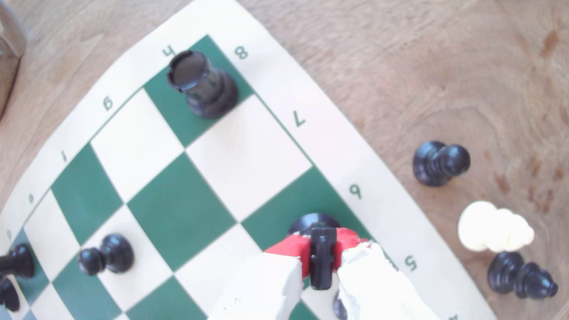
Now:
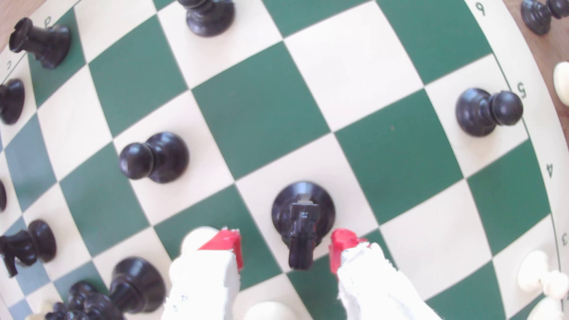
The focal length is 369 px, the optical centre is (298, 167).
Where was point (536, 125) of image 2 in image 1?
[432, 290]
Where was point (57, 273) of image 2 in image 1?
out of view
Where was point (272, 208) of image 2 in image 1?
out of view
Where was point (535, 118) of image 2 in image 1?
[431, 284]
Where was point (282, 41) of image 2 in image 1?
[174, 277]
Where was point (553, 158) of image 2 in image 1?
[458, 310]
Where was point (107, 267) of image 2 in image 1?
out of view
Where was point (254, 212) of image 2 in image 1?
out of view
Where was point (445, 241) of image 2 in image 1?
out of view
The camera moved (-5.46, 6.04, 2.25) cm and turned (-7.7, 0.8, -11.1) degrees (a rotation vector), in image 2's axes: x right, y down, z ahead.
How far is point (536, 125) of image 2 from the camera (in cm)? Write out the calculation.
Same point in image 1: (432, 290)
Lens distortion: too large to triangulate
Depth ≈ 12.1 cm
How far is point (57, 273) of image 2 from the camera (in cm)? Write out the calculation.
Same point in image 1: out of view, so can't triangulate
Depth ≈ 12.9 cm
